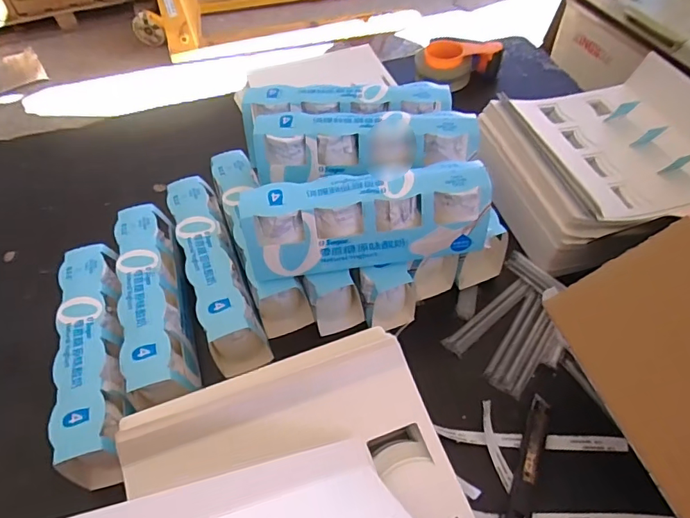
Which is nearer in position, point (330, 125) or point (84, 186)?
point (330, 125)

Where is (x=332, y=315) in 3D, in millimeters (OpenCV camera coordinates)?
(-16, 72, 615)

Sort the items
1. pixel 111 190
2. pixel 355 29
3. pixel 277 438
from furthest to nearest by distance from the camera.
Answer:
1. pixel 355 29
2. pixel 111 190
3. pixel 277 438

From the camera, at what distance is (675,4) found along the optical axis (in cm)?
101.2

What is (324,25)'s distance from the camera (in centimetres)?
246.0

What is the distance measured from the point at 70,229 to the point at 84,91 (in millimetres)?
1898

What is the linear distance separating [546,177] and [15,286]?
748 mm

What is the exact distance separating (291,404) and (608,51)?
115.4 cm

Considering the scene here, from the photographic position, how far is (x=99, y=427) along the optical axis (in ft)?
1.554

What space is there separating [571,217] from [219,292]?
17.40 inches

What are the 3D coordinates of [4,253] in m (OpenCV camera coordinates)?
(-0.512, -0.008, 0.730)

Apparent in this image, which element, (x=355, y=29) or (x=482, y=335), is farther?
(x=355, y=29)

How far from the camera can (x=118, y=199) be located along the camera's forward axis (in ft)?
2.588

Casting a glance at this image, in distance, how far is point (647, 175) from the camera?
26.25 inches

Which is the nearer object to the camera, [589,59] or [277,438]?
[277,438]

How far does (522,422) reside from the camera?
541 millimetres

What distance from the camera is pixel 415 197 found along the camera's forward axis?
52.4 centimetres

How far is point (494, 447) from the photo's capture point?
0.532m

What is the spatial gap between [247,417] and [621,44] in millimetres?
1179

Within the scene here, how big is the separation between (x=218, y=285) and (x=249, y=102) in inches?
9.46

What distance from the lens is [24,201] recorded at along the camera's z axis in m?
0.788

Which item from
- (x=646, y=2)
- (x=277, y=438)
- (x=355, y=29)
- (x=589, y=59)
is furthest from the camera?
(x=355, y=29)

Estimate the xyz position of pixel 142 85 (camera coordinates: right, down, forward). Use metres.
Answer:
(-0.949, -0.813, 2.275)
